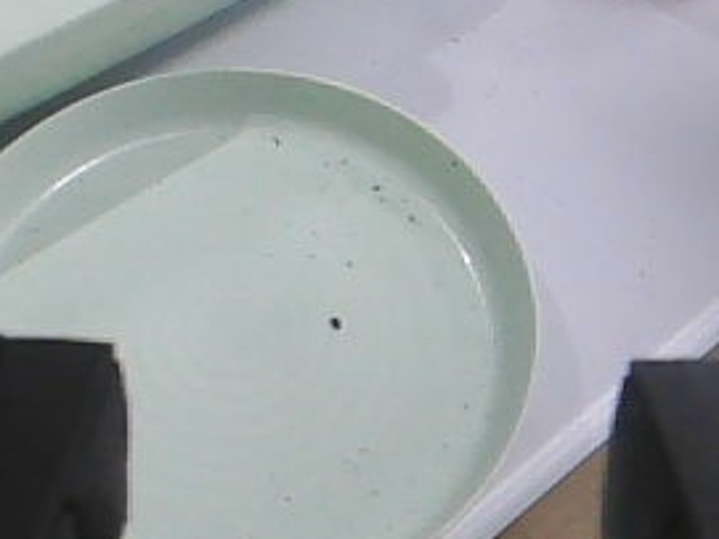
The estimated depth of the spot at pixel (x=465, y=423) from the camera is 394 mm.
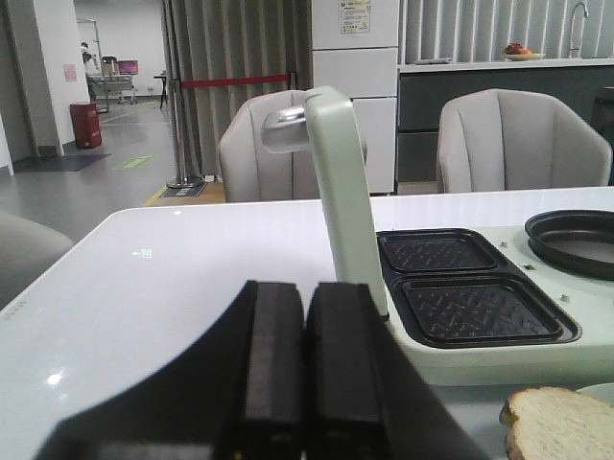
The estimated depth of the spot at pixel (x=530, y=351) from the camera is 358 mm.
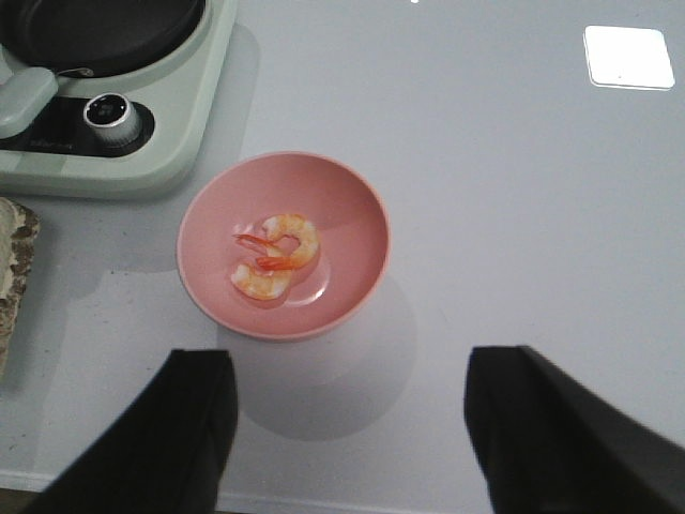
The estimated depth of the spot at pixel (x=85, y=157) from the camera is 360 mm.
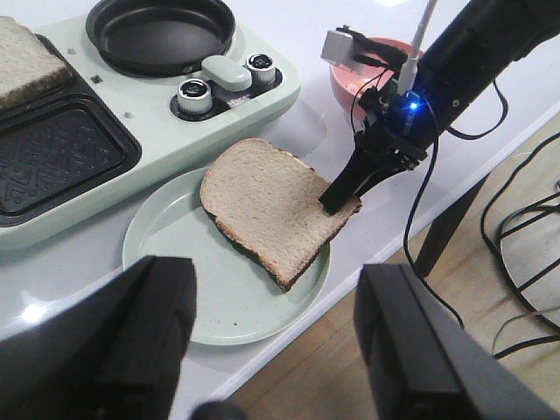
The estimated depth of the spot at pixel (x=276, y=70) from the camera is 484 mm.
